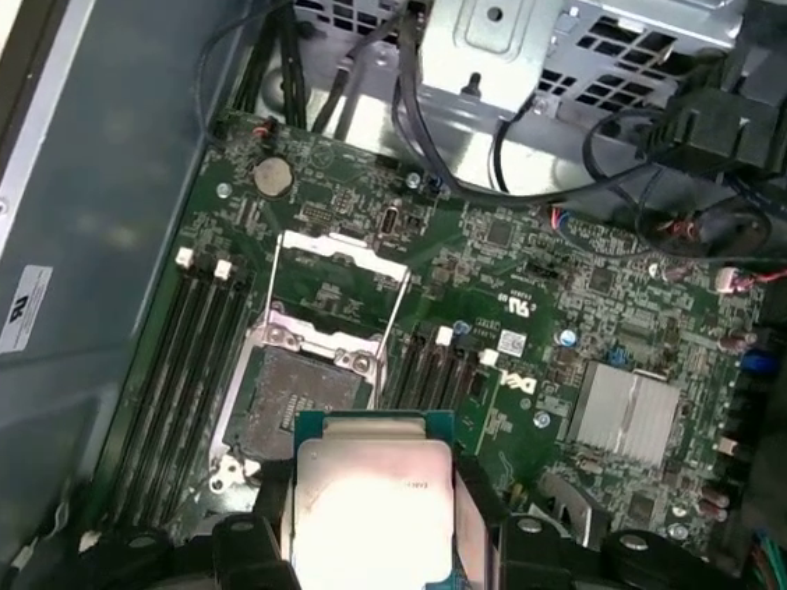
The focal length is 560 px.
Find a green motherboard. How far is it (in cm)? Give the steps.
Position in the image: (522, 332)
Endpoints: (149, 312), (704, 486)
Size in pixels = √((704 - 149)² + (486 - 312)²) = 582 px
Real size ≈ 30.1 cm
Depth = focal length × real size / size in pixels = 560 × 30.1 / 582 = 29.0 cm
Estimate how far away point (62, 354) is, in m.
0.216
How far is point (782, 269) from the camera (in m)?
0.280
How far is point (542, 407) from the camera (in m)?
0.285
